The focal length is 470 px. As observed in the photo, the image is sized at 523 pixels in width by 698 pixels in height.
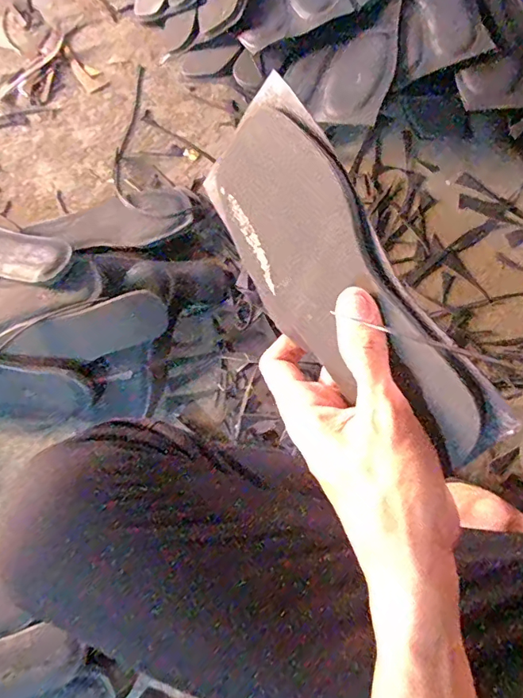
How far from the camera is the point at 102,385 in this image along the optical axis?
2.185 feet

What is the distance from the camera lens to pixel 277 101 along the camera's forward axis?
0.284 m

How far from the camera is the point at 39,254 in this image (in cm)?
64.5

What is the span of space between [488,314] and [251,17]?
1.814 ft

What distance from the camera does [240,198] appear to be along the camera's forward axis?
305 millimetres

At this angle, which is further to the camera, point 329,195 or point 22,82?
point 22,82

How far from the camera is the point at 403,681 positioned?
234 millimetres

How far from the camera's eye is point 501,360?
603 mm

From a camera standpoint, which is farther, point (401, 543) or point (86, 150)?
point (86, 150)

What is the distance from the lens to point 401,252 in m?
0.646

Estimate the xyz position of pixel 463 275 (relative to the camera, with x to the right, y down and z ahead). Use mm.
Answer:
(292, -106, 634)

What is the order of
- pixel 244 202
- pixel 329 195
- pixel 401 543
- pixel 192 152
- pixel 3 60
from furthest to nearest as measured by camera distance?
1. pixel 3 60
2. pixel 192 152
3. pixel 244 202
4. pixel 329 195
5. pixel 401 543

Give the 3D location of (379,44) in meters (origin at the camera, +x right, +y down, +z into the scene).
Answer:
(0.166, -0.432, 0.593)

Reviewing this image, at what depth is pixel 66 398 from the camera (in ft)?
2.186

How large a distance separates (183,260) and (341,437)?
480mm

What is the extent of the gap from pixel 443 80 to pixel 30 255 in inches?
23.57

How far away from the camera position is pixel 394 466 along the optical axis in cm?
21.9

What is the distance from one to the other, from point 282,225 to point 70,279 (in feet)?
1.439

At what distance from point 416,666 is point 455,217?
1.905 ft

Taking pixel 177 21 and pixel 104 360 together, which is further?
pixel 177 21

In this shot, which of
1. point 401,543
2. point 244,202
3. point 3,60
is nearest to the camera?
point 401,543

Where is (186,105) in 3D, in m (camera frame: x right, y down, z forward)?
(-0.115, -0.391, 0.733)

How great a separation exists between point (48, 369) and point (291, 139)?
0.491m
